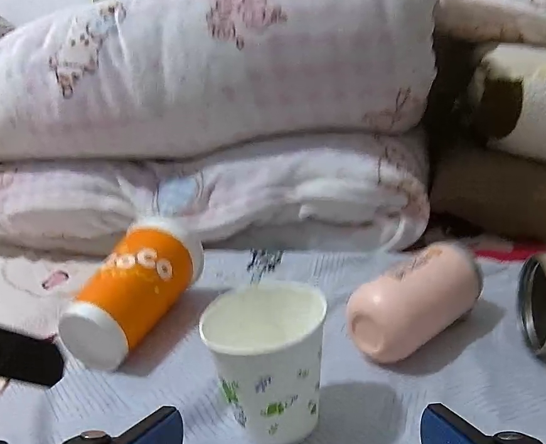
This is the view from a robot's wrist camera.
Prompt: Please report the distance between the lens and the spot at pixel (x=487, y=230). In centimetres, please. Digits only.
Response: 56.9

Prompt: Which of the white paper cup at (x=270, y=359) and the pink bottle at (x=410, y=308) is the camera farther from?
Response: pink bottle

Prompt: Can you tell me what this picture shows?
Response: A paper cup with a green leafy pattern stands on a light-coloured cloth between an orange and white container and a pink bottle-like object, with folded patterned bedding stacked behind them and parts of a dark gripper at the edges.

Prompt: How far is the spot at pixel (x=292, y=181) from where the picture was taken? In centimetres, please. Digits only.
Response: 49.0

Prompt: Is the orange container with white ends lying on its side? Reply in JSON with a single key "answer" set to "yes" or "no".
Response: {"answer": "yes"}

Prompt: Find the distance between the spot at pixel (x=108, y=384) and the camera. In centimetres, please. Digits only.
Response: 32.5

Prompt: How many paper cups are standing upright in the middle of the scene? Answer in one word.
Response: One

